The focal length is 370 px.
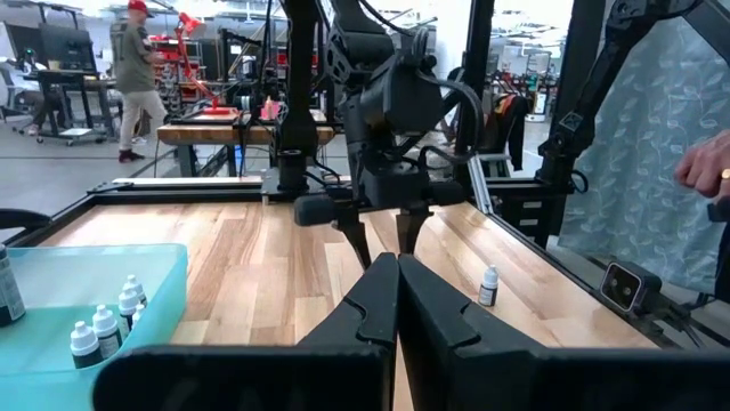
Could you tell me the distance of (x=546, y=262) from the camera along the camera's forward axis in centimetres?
53.6

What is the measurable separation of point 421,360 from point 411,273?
0.067ft

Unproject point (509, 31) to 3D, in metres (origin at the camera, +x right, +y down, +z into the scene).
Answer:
(1.460, -1.836, 3.790)

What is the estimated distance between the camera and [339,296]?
441mm

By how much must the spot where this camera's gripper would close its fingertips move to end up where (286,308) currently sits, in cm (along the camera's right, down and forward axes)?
(-10.1, 9.3, 30.5)

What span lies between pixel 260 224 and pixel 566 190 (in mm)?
712

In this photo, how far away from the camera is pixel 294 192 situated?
744mm

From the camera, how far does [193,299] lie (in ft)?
1.400

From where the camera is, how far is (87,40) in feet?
12.763

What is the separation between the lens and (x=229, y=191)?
75.4 centimetres

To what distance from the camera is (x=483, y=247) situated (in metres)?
0.577

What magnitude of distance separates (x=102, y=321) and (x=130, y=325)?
4.0 centimetres

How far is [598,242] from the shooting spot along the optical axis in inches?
73.54

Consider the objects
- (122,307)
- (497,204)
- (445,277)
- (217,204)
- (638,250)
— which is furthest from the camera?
(638,250)

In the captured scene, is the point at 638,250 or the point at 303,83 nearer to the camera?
the point at 303,83

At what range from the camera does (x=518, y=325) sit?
0.393 metres

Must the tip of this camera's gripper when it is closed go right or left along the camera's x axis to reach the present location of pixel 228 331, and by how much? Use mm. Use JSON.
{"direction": "left", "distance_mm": 153}

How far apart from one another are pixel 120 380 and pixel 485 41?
2.651 feet

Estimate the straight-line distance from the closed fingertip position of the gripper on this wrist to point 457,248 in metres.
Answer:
0.479

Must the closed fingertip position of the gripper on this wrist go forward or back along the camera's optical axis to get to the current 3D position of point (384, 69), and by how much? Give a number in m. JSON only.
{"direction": "forward", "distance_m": 0.216}

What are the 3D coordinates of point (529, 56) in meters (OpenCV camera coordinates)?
(1.709, -1.611, 3.874)

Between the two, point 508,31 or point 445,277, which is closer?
point 445,277

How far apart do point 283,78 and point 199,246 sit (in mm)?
342

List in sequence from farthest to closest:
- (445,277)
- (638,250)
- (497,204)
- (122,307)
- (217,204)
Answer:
(638,250) > (497,204) > (217,204) > (445,277) > (122,307)

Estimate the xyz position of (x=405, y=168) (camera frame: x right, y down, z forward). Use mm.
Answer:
(37, -40, 363)

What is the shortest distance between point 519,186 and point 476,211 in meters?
0.188

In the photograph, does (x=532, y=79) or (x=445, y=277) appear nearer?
(x=445, y=277)
